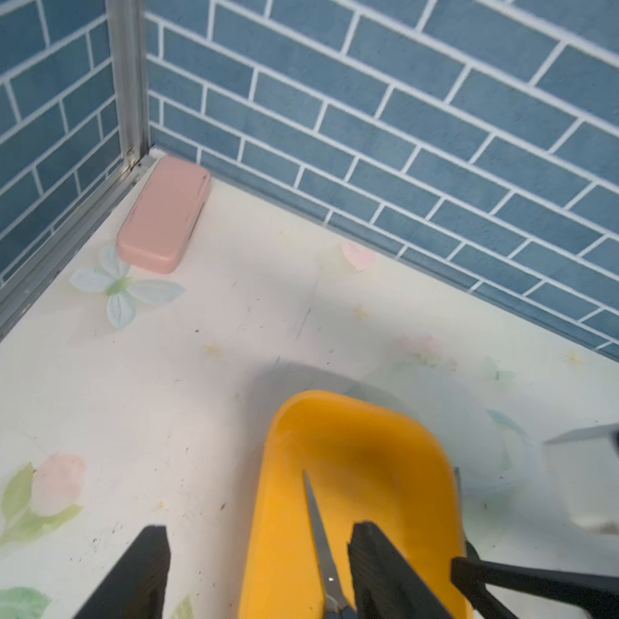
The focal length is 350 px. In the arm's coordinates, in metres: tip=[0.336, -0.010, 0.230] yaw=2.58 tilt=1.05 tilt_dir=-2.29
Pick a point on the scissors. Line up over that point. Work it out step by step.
Scissors: pixel (323, 553)
Where the gripper would land: (190, 546)
Gap right in the image ≈ 0.109 m
Gap up in the image ≈ -0.005 m
Image right, in the arm's axes = (cos(yaw), sin(yaw)) = (cos(2.58), sin(2.58)) = (-0.846, 0.533)
Image up, in the arm's axes = (-sin(yaw), cos(yaw)) = (-0.533, -0.846)
Move = gap right · image right + gap up · image up = 0.109 · (-0.846, 0.533) + (-0.005) · (-0.533, -0.846) = (-0.090, 0.062) m
New position = tip + move = (0.336, -0.010) + (-0.090, 0.062) = (0.246, 0.052) m
Distance to move = √((-0.090)² + 0.062²) = 0.109 m
Lined up before moving (within 0.02 m)? 0.109 ≥ 0.02, so no
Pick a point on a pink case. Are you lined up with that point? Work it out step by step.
Pink case: pixel (158, 226)
Where the gripper would land: (190, 546)
Gap right in the image ≈ -0.070 m
Gap up in the image ≈ 0.296 m
Image right, in the arm's axes = (cos(yaw), sin(yaw)) = (cos(2.58), sin(2.58)) = (-0.846, 0.533)
Image up, in the arm's axes = (-sin(yaw), cos(yaw)) = (-0.533, -0.846)
Move = gap right · image right + gap up · image up = -0.070 · (-0.846, 0.533) + 0.296 · (-0.533, -0.846) = (-0.099, -0.288) m
New position = tip + move = (0.336, -0.010) + (-0.099, -0.288) = (0.237, -0.298) m
Distance to move = √((-0.099)² + (-0.288)²) = 0.305 m
Lined up (within 0.02 m)? 0.305 ≥ 0.02, so no
